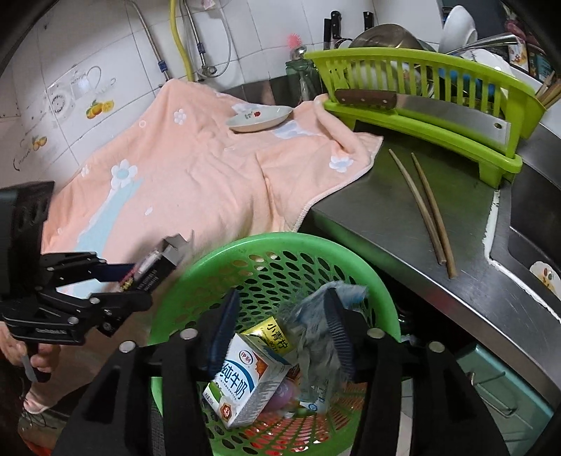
Prompt: Which sits further from the lens, the spot at pixel (x=296, y=266) or the spot at pixel (x=358, y=325)?
(A) the spot at pixel (x=358, y=325)
(B) the spot at pixel (x=296, y=266)
Response: (B)

Prompt: How far off is the spot at pixel (x=181, y=348) from whoever took this picture?
(A) 0.222 meters
(B) 0.066 meters
(C) 0.121 meters
Response: (B)

Prompt: Estimate the camera's range to the spot at pixel (x=250, y=112).
(A) 0.330 meters
(B) 0.566 meters
(C) 0.193 meters
(D) 0.968 meters
Response: (B)

Prompt: Any idea how far the spot at pixel (x=362, y=192) is from the spot at pixel (x=384, y=99)?
(A) 0.164 meters
(B) 0.330 meters
(C) 0.663 meters
Response: (A)

Prompt: Is the spot at pixel (x=433, y=273) more in the foreground than the spot at pixel (x=362, y=192)?
(A) No
(B) Yes
Response: (B)

Prompt: Checking: how far is the spot at pixel (x=358, y=325) from the spot at pixel (x=250, y=112)?
(A) 0.649 meters
(B) 0.406 meters
Response: (A)

